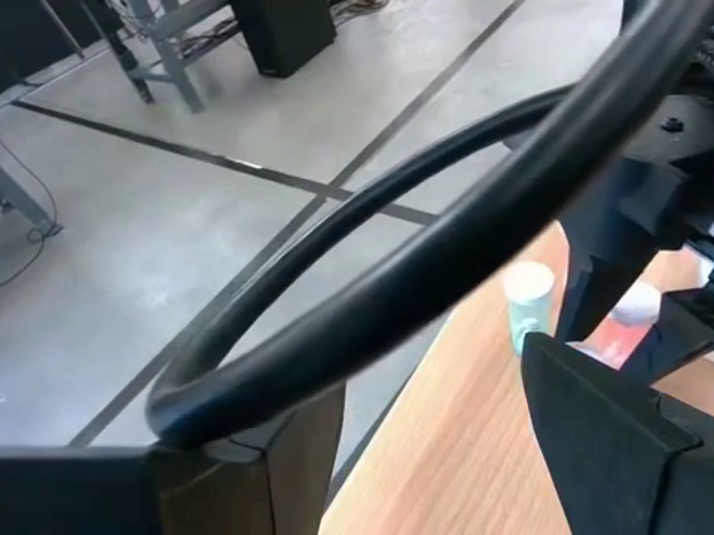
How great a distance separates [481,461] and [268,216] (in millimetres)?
2026

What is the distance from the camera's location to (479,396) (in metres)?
0.282

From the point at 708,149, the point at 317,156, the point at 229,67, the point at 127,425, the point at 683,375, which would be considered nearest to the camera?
the point at 708,149

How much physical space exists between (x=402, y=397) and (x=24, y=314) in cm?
238.0

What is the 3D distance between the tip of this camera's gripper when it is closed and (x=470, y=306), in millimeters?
228

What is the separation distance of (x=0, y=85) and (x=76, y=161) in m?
1.323

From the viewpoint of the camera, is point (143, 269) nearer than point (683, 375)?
No

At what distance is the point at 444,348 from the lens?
31.2 cm

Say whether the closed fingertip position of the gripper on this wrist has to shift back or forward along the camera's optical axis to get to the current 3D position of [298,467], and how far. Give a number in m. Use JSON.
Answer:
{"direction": "back", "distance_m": 0.038}

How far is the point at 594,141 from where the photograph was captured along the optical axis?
0.052m

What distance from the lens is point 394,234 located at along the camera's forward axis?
6.210 ft

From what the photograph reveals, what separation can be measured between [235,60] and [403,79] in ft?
4.942

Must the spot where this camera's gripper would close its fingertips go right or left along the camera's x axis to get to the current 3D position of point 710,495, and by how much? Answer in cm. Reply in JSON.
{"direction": "right", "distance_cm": 1.8}

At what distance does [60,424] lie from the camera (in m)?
1.699

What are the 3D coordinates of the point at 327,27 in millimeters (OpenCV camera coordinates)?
(-192, -1650, 3342)

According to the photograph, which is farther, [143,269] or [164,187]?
[164,187]

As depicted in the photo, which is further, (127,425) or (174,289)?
(174,289)

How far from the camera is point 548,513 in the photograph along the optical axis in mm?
228

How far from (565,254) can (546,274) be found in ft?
0.318

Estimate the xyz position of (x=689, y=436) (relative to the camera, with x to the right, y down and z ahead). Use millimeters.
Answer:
(43, 22, 58)

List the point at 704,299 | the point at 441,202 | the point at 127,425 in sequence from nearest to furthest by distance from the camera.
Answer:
the point at 704,299, the point at 127,425, the point at 441,202

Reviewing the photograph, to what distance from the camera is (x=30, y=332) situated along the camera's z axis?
6.838 ft

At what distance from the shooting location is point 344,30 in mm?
3519

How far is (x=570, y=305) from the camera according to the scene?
0.219m

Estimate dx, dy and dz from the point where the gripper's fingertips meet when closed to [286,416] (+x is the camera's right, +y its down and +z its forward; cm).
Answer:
(-2.9, 0.0, -4.3)

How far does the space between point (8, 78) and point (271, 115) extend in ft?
7.659

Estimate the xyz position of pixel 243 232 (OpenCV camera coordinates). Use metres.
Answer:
(-0.491, -0.152, 2.161)
